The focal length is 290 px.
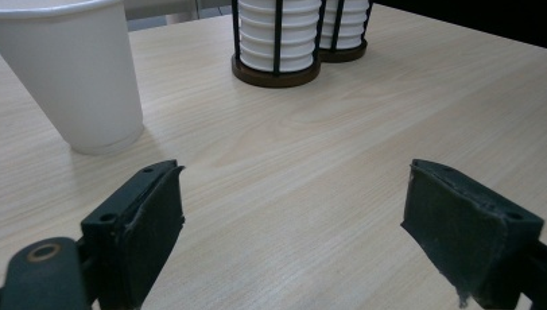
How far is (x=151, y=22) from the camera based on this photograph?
152.6 centimetres

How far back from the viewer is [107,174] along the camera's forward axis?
210mm

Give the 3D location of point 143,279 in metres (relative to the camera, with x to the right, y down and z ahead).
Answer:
(-0.032, 0.031, 0.072)

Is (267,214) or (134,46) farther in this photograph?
(134,46)

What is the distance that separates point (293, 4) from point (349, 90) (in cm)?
10.6

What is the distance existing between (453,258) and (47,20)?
0.21m

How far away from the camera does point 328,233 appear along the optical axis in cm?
17.7

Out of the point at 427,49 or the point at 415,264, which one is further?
the point at 427,49

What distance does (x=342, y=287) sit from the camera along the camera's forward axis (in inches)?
5.96

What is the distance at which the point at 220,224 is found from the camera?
0.18 meters

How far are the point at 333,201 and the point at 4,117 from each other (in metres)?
0.30

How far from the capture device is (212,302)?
14.4cm

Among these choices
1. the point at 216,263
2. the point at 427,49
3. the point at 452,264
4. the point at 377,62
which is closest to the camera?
the point at 452,264

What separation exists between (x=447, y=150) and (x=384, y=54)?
0.20 m

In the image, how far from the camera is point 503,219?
0.208 feet

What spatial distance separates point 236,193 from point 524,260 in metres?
0.16

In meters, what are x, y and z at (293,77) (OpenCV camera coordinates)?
(0.021, -0.082, 0.311)

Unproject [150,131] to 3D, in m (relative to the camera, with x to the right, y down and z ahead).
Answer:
(-0.106, -0.020, 0.251)

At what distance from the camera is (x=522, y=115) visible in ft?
0.95

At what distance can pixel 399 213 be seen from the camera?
0.624 feet

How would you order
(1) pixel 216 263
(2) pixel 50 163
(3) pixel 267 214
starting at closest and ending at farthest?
(1) pixel 216 263 < (3) pixel 267 214 < (2) pixel 50 163

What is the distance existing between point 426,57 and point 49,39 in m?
0.41

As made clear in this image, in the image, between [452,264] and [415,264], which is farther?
[415,264]
